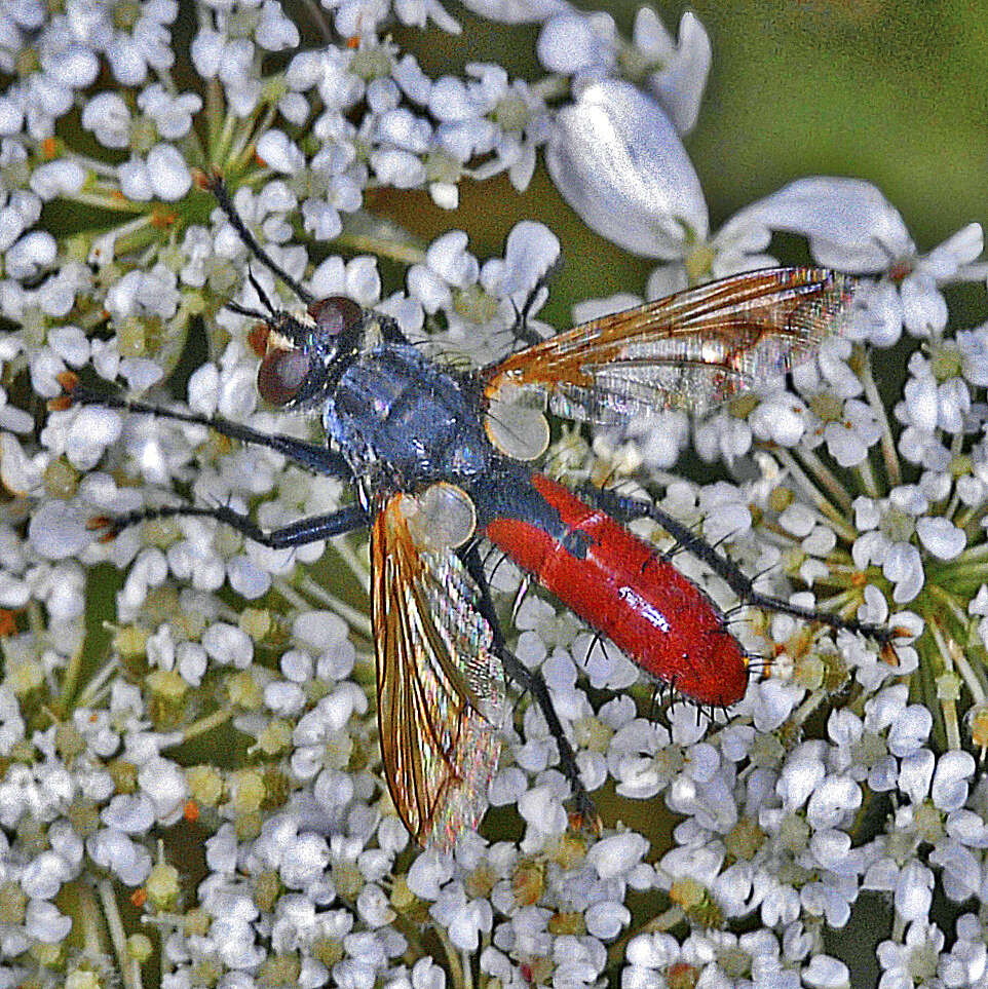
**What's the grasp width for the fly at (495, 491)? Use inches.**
0.5 in

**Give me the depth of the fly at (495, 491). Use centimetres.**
4.6 cm

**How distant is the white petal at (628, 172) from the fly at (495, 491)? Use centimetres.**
0.8 cm

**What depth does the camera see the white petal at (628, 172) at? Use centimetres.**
4.9 cm

